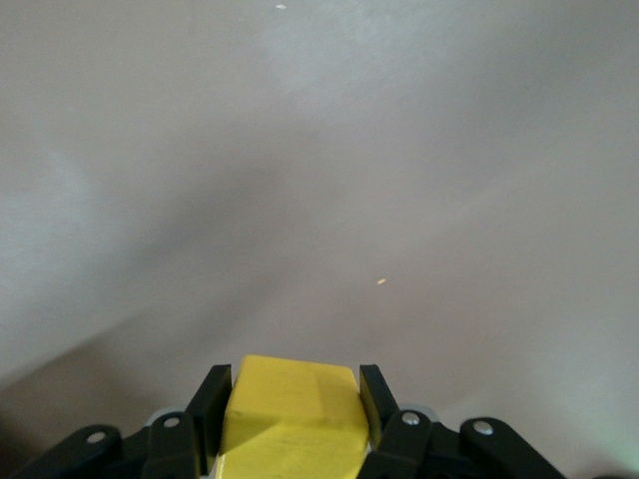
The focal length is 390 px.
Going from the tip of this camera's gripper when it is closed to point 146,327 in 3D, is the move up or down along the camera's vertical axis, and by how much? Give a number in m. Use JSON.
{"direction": "down", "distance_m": 0.032}

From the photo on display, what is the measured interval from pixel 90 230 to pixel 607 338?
0.590 metres

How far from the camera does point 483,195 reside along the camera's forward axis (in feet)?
1.269

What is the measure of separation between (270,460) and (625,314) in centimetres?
50.2

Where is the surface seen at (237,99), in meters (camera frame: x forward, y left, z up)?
(0.336, 0.074, 0.124)

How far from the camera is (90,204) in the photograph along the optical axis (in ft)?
1.165

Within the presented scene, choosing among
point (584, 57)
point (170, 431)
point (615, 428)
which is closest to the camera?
point (170, 431)

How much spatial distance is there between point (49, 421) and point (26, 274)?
0.184 meters

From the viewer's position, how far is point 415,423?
11.1cm

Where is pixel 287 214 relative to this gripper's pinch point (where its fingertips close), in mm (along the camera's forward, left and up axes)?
(212, 23, 86)

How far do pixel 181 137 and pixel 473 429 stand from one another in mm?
324

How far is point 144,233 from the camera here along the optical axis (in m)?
0.370

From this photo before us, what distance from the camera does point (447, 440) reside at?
4.32 inches

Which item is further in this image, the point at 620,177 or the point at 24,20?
the point at 620,177

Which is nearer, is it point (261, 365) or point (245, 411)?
point (245, 411)

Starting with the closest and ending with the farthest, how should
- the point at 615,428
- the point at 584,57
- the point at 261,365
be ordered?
the point at 261,365 → the point at 584,57 → the point at 615,428

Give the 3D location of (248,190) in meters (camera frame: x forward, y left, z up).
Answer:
(0.364, 0.070, 0.048)

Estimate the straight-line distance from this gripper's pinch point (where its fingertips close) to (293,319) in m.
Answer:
0.255

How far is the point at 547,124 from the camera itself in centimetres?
36.8

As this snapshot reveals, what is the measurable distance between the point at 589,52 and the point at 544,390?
38.8 centimetres

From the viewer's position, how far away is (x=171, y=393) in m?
0.436

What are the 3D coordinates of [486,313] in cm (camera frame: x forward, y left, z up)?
(43.7, -18.7, -8.3)

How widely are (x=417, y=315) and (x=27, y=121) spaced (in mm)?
416

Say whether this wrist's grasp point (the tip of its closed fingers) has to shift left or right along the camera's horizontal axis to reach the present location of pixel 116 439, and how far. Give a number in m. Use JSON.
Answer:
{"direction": "left", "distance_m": 0.049}

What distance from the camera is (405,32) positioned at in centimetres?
32.9

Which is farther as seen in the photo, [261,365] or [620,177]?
[620,177]

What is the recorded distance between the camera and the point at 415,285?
416 mm
